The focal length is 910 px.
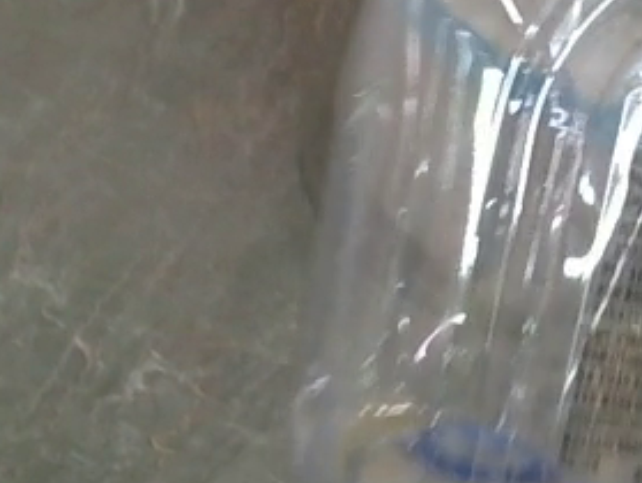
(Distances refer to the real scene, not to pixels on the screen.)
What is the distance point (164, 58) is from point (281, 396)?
0.243m

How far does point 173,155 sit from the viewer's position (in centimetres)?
50.4

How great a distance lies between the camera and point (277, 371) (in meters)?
0.423

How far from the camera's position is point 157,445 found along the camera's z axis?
38.4 centimetres

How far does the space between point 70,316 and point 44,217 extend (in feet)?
0.197

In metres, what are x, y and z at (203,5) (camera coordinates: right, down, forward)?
(-0.076, -0.156, 0.610)

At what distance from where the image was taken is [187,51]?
0.571 m

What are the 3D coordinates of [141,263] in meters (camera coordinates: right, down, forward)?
(-0.083, 0.010, 0.446)

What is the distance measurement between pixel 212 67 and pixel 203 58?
11 millimetres

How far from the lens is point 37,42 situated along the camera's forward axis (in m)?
0.537

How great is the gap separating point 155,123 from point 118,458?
0.209 meters

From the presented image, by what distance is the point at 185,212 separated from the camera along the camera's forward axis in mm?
476

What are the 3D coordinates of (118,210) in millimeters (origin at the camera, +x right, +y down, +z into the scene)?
(-98, -16, 465)

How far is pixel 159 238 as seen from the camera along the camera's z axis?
0.461 m

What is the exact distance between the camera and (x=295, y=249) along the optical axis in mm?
480

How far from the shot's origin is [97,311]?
420 millimetres
